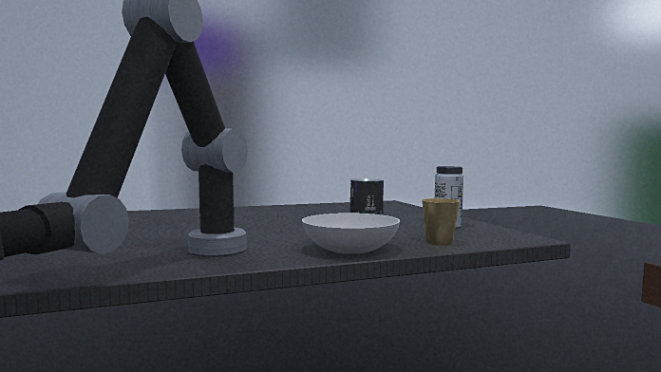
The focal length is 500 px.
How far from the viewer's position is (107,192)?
0.646 meters

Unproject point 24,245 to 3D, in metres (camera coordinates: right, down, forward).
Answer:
(-0.321, 0.063, 0.551)

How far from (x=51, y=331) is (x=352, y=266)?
2016 millimetres

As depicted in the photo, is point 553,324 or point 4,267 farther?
point 553,324

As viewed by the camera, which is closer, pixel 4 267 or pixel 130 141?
pixel 130 141

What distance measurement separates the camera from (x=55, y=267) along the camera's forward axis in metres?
0.770

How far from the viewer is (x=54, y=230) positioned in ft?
1.894

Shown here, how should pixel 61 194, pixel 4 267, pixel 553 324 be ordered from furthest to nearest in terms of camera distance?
pixel 553 324
pixel 4 267
pixel 61 194

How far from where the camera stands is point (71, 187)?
63.8cm

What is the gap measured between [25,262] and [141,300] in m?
0.243

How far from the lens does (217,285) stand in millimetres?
721

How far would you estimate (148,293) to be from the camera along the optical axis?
69.2cm

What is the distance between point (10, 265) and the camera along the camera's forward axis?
0.783m

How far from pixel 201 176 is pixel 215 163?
3.6 centimetres

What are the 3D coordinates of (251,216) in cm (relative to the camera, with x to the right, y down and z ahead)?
(-19.7, 7.8, 127.3)

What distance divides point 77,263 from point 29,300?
14.9cm

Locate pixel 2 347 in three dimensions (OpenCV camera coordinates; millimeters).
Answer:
(-1324, 657, 2107)

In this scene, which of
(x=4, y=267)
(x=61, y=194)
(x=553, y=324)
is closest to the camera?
(x=61, y=194)

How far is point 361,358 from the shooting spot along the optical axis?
76.60 inches

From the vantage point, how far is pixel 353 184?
43.18 inches

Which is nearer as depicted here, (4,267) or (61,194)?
(61,194)

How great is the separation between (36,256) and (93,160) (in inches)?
11.90

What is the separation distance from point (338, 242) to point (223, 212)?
0.198 metres
